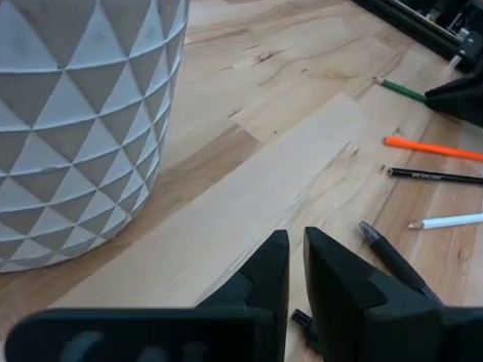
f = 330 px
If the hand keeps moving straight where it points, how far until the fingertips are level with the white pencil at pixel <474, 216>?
Close to 16.2 cm.

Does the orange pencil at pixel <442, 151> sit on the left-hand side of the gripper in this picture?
No

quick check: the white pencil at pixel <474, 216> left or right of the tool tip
Right, I think.

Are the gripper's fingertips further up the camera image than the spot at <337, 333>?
Yes.

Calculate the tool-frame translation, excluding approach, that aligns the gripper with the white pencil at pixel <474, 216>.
To line the gripper up with the white pencil at pixel <474, 216> in its own frame, it should move 17.1 cm right and 6.8 cm down.

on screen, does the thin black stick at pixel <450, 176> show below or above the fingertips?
The thin black stick at pixel <450, 176> appears above the fingertips in the image.

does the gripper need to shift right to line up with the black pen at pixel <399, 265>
Yes

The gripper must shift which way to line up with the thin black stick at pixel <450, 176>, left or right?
Looks like right.

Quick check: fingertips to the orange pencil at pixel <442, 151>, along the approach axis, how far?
23.8 cm forward.

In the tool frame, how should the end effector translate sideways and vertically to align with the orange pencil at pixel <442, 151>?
To line the gripper up with the orange pencil at pixel <442, 151> in its own frame, it should move 17.4 cm right and 2.9 cm down.

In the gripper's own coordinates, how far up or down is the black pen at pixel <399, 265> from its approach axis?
For the arm to point straight at the black pen at pixel <399, 265>, its up/down shift in the gripper's own frame is 6.6 cm down.

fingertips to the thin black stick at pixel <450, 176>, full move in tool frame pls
The gripper should go 16.7 cm right, 4.5 cm down and 20.2 cm forward.

